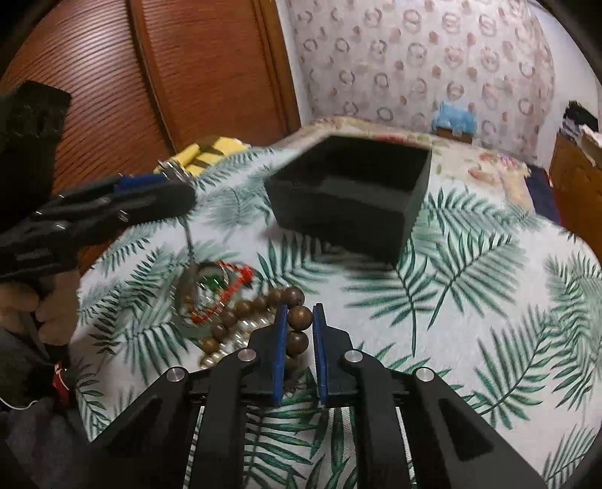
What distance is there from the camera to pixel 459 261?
0.17 m

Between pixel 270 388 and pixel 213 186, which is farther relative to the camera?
pixel 213 186

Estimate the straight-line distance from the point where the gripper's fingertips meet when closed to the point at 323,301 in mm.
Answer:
44

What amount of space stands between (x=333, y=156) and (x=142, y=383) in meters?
0.32

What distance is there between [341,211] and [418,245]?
80mm

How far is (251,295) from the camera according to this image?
0.608 feet

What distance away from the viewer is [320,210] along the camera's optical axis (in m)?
0.18

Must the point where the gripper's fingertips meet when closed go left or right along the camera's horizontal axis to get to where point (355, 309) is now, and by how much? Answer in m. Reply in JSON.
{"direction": "right", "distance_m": 0.038}

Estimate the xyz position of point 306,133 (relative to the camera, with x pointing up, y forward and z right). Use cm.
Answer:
(66.4, 115.9, 3.2)

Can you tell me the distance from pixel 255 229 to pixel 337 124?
49.26 inches

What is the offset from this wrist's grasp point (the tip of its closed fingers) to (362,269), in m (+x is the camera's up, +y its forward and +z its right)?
(0.024, 0.053, 0.049)

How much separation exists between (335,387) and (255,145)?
50.23 inches

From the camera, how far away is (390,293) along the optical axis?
0.533 ft

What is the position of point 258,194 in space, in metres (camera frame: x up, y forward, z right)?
(0.079, 0.296, -0.055)

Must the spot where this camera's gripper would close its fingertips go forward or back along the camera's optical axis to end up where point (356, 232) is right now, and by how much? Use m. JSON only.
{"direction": "forward", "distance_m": 0.049}

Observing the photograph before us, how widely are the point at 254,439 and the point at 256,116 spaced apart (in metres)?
1.30

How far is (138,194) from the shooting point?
90 mm

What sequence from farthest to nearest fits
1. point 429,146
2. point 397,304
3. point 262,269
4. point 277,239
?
point 429,146
point 277,239
point 262,269
point 397,304

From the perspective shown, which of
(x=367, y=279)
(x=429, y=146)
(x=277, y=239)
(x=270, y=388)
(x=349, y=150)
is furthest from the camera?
(x=429, y=146)

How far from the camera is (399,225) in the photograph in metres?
0.15

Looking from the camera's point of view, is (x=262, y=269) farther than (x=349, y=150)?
No

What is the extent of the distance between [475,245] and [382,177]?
5.21 inches

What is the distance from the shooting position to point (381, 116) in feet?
5.59

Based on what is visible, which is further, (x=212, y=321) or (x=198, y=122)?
(x=198, y=122)

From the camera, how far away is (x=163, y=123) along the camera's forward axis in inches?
27.62

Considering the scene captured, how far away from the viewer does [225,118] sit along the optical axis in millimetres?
921

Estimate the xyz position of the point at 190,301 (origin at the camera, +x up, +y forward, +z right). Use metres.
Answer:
(-0.043, 0.189, -0.099)
